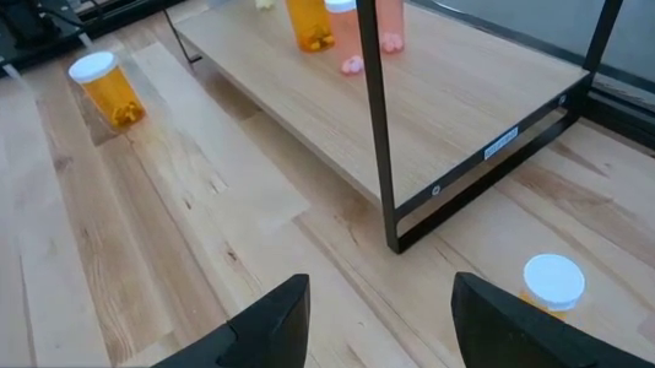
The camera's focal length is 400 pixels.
Operator: Is the shelf board near (470, 81) offset to the right relative to the end effector?
Robot: yes
Operator: The shelf board near (470, 81) stays put; if you carried the slim pink bottle near (350, 61) there, would you move it right or left across the image?
Robot: right
